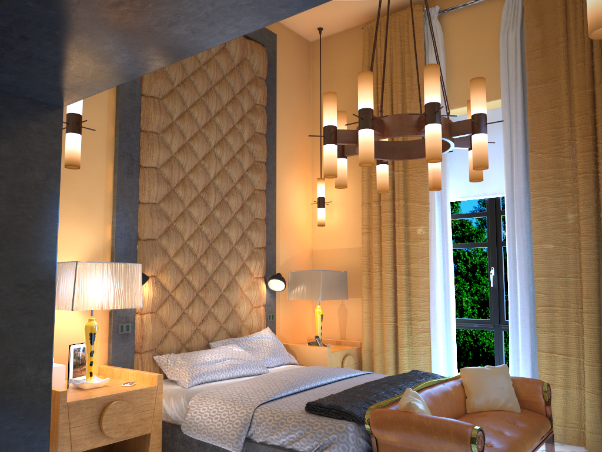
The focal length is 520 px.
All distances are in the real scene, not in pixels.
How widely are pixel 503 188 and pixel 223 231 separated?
106 inches

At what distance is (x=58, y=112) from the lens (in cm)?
241

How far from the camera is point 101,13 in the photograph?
1588 millimetres

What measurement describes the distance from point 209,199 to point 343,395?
2242 millimetres

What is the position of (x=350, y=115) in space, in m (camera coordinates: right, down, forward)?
(0.55, -1.36, 5.86)

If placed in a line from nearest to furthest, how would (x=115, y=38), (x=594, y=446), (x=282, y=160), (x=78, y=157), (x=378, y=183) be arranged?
(x=115, y=38), (x=78, y=157), (x=378, y=183), (x=594, y=446), (x=282, y=160)

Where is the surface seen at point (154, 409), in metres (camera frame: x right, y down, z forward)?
(-0.95, 1.12, 3.38)

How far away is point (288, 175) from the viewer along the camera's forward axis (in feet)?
19.0

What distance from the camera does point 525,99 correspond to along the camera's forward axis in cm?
466

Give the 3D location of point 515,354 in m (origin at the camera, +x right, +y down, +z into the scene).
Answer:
(1.86, 1.02, 4.53)

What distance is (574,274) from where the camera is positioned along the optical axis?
4.25m

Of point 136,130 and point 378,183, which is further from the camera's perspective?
point 136,130

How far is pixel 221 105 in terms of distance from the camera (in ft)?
16.0

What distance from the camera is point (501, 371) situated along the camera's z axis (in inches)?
147

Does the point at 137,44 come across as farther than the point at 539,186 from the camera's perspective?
No

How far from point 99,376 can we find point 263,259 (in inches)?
77.8

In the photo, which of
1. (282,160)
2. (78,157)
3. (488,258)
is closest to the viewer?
(78,157)

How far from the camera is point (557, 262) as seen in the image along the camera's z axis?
4.33m

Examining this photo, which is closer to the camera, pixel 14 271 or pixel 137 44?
pixel 137 44

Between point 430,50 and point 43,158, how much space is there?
13.4 feet

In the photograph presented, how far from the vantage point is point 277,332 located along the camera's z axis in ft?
18.0

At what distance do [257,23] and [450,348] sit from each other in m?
3.97

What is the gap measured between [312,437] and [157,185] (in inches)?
93.0
